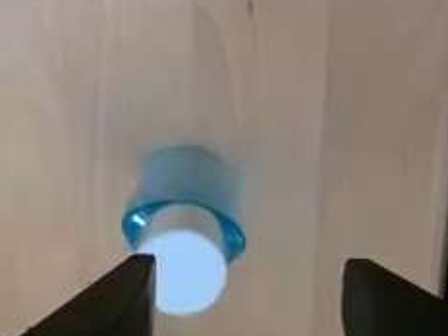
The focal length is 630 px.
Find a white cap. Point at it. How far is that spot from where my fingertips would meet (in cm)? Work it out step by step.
Where the fingertips would meet: pixel (247, 283), depth ~ 11.0 cm
White cap: pixel (180, 242), depth ~ 14.9 cm
Forward = object depth - fingertip depth = 14.9 - 11.0 = 3.9 cm
Right of the fingertips ~ -1.2 cm
Down from the fingertips ~ -0.3 cm
Straight-line distance = sqrt(forward**2 + right**2 + down**2) = sqrt(3.9**2 + (-1.2)**2 + (-0.3)**2) = 4.1 cm
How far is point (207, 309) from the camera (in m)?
0.253
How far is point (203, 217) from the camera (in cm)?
15.7
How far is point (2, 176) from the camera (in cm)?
24.0
